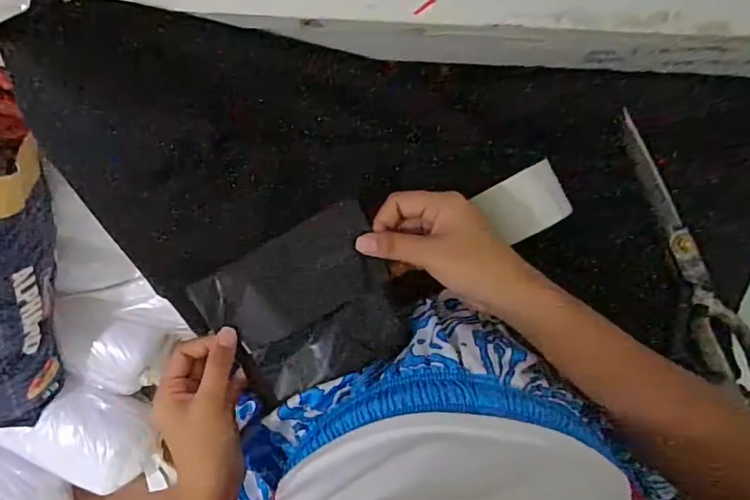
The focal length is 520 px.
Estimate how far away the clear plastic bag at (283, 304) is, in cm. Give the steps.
Opposite edges: (197, 310), (365, 214)
Real span: about 14.4 cm
Apparent span = sqrt((365 - 197)^2 + (310 - 214)^2) = 193 px
Depth = focal length * real span / apparent span = 520 * 14.4 / 193 = 38.8 cm
